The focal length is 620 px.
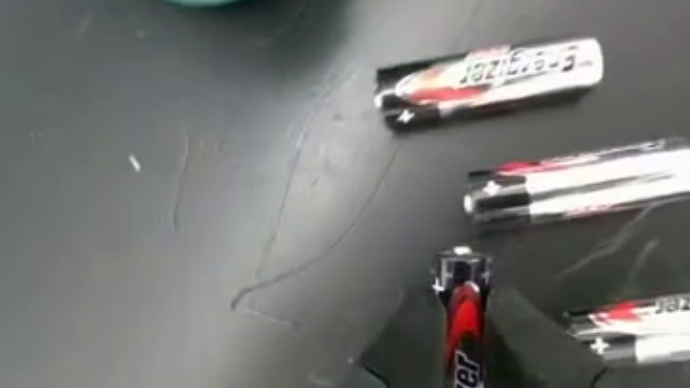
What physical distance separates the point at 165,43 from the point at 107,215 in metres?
0.046

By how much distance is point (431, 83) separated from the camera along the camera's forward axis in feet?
0.462

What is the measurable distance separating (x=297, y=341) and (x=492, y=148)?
0.221 ft

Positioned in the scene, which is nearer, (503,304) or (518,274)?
(503,304)

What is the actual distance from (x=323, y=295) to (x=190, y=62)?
0.067 metres

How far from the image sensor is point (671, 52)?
0.470 feet

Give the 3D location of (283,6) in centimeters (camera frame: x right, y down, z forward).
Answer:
(-1.5, -4.6, 15.7)

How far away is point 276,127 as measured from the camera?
15.6cm

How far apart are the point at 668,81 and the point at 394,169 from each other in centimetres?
6.9

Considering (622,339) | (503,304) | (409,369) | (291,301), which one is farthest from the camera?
(291,301)

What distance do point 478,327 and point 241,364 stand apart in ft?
0.261

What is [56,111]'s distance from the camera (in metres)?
0.164

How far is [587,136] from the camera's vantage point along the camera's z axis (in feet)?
0.477

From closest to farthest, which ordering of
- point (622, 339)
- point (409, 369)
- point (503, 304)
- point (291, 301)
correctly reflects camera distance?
point (409, 369) < point (503, 304) < point (622, 339) < point (291, 301)

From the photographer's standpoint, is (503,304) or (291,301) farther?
(291,301)

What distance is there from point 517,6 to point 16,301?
146 millimetres

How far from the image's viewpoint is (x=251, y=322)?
15.6cm

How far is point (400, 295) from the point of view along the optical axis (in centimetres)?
15.0

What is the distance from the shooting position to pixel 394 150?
0.499ft

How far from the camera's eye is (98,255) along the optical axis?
0.162 m

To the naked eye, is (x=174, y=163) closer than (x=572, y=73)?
No

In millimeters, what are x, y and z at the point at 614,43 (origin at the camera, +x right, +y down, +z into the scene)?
(65, -37, 145)

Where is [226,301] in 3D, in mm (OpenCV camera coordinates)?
(-29, 27, 157)
